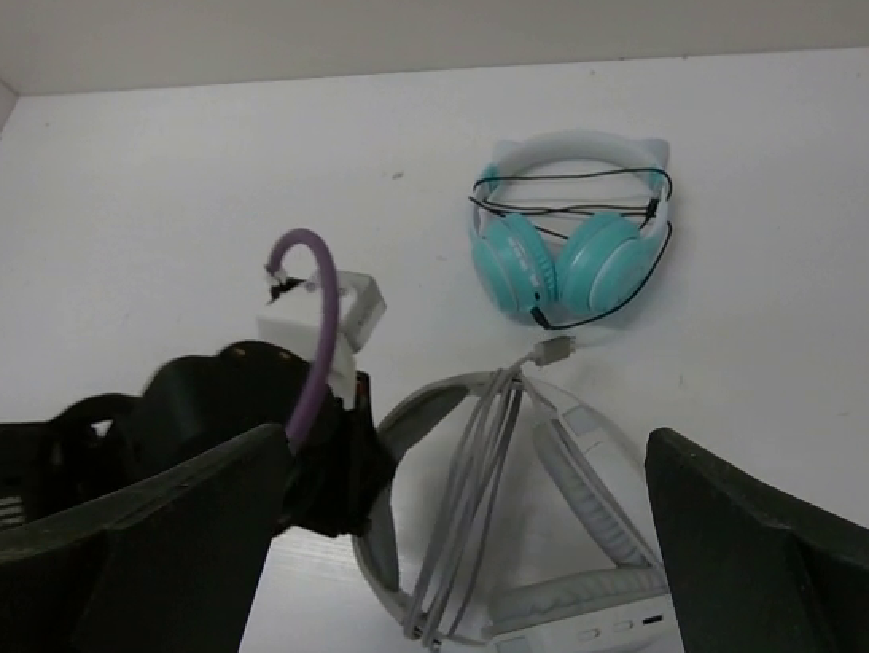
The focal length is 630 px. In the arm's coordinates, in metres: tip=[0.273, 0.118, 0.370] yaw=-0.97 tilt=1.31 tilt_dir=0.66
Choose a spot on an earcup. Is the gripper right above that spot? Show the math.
Earcup: at (592, 591)
Going straight down, the gripper lands at: (587, 579)
Gap right in the image ≈ 0.010 m
Gap up in the image ≈ -0.015 m
Image right, in the arm's axes = (cos(yaw), sin(yaw)) = (cos(-0.97), sin(-0.97)) = (0.565, -0.825)
Image up, in the arm's axes = (-sin(yaw), cos(yaw)) = (0.825, 0.565)
Move = gap right · image right + gap up · image up = 0.010 · (0.565, -0.825) + (-0.015) · (0.825, 0.565) = (-0.007, -0.017) m
New position = tip + move = (0.273, 0.118) + (-0.007, -0.017) = (0.266, 0.101) m
Distance to move = √((-0.007)² + (-0.017)²) = 0.018 m
Lined up (within 0.02 m)? 0.018 < 0.02, so yes
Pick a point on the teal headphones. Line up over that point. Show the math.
Teal headphones: at (610, 254)
Going straight down, the gripper lands at: (587, 579)
Gap right in the image ≈ 0.038 m
Gap up in the image ≈ 0.230 m
Image right, in the arm's axes = (cos(yaw), sin(yaw)) = (cos(-0.97), sin(-0.97)) = (0.565, -0.825)
Image up, in the arm's axes = (-sin(yaw), cos(yaw)) = (0.825, 0.565)
Move = gap right · image right + gap up · image up = 0.038 · (0.565, -0.825) + 0.230 · (0.825, 0.565) = (0.211, 0.099) m
New position = tip + move = (0.273, 0.118) + (0.211, 0.099) = (0.484, 0.217) m
Distance to move = √(0.211² + 0.099²) = 0.233 m
Lined up before moving (within 0.02 m)? 0.233 ≥ 0.02, so no
